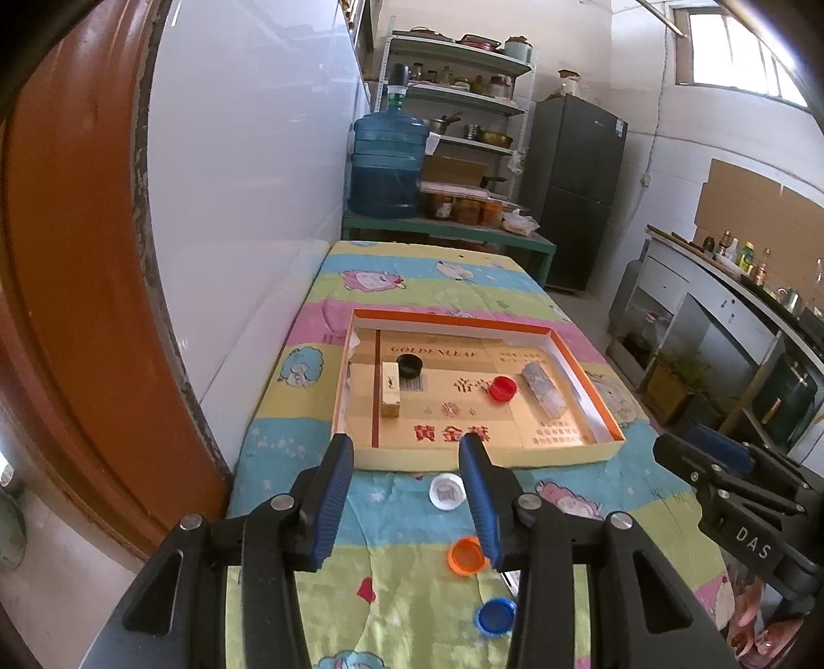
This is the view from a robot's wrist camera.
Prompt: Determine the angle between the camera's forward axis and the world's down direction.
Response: 58 degrees

